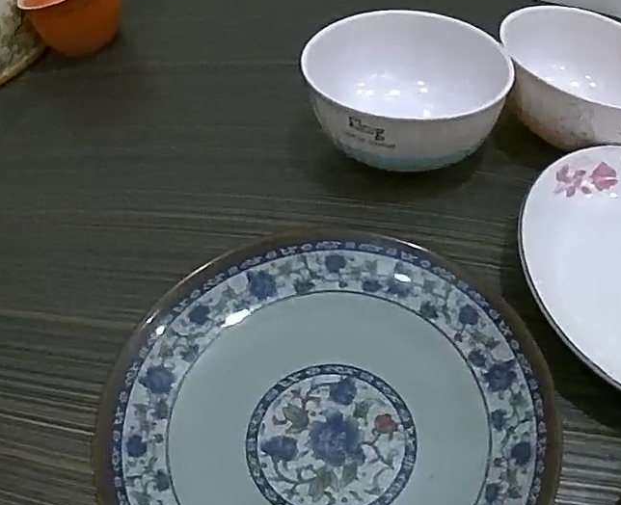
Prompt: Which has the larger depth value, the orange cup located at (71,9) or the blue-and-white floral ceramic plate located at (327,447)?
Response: the orange cup

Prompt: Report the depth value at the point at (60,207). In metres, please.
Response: approximately 0.348 m

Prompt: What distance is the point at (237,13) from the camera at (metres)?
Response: approximately 0.471 m

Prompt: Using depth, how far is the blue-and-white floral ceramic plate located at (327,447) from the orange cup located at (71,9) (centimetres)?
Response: approximately 37.7 cm

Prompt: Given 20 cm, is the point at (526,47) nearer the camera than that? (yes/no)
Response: no

